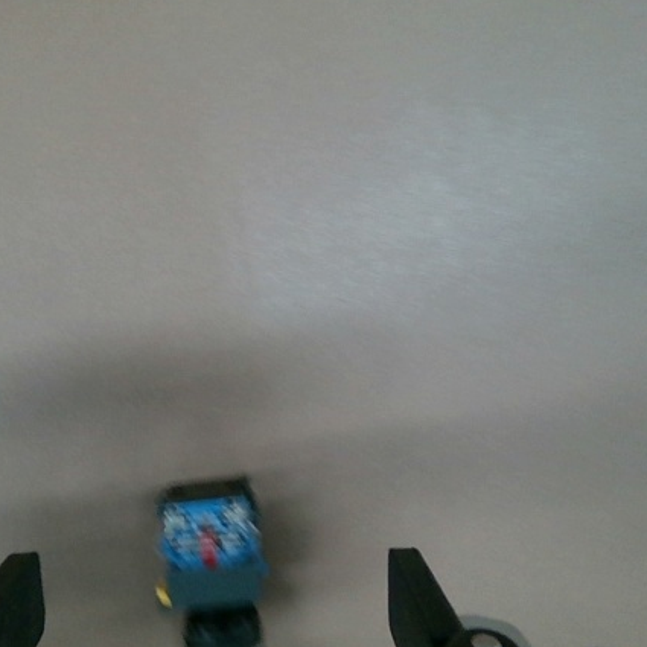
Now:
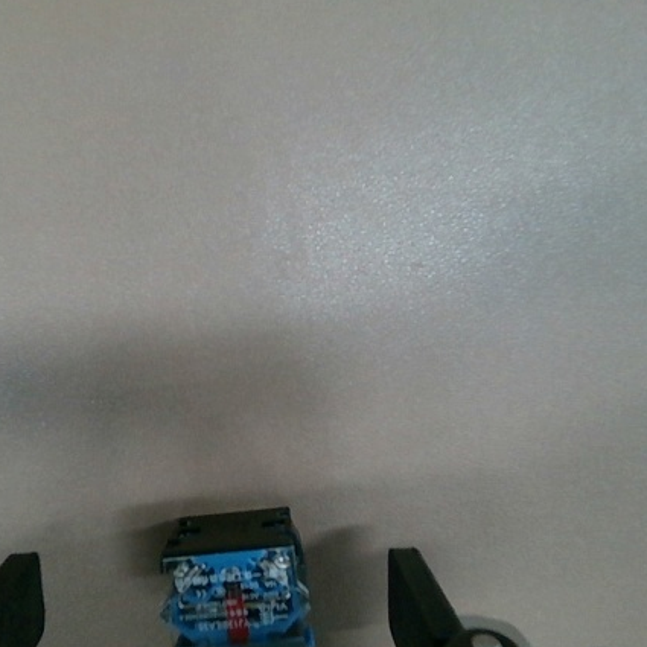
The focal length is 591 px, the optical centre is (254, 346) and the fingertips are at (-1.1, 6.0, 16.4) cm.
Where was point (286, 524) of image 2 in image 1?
[245, 486]
